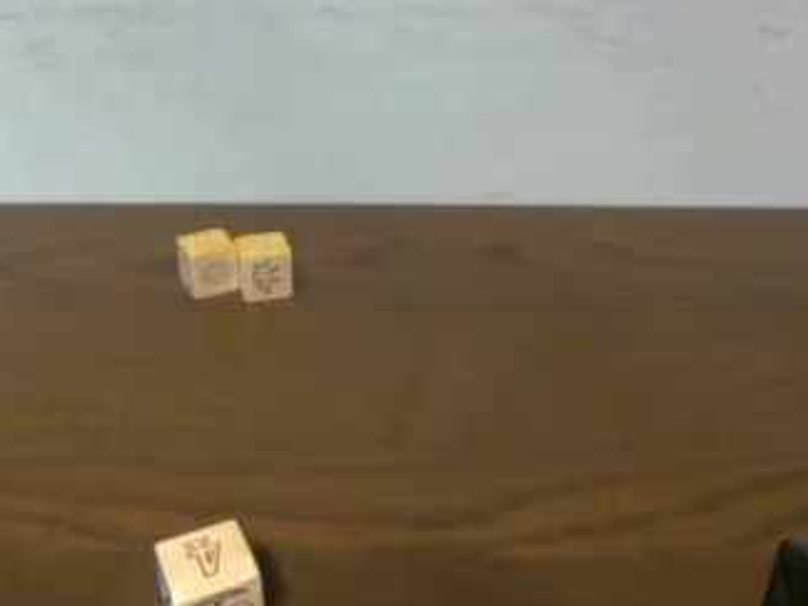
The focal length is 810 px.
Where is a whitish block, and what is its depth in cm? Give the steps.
Position in the image: (213, 592)
Opposite edges: (164, 603), (259, 571)
Span in pixels = √((259 - 164)² + (603 - 571)²) = 100 px
Real span ≈ 3.2 cm
Depth = focal length × real span / span in pixels = 810 × 3.2 / 100 = 25.9 cm
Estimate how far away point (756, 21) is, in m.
0.510
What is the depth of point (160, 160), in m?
0.577
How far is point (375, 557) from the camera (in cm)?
31.7
